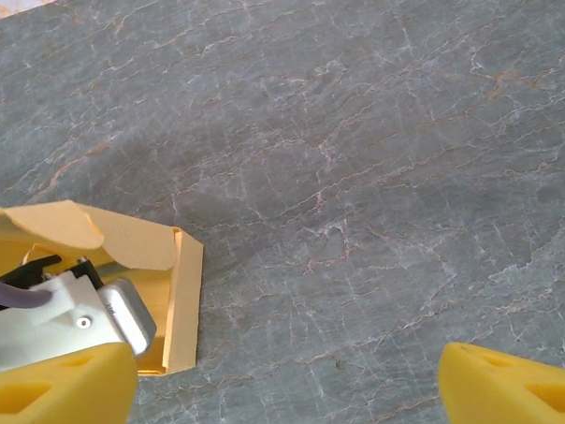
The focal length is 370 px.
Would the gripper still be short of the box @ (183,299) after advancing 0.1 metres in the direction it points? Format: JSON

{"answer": true}

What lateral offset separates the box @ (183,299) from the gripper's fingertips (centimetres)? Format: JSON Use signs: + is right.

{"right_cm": -7.8}

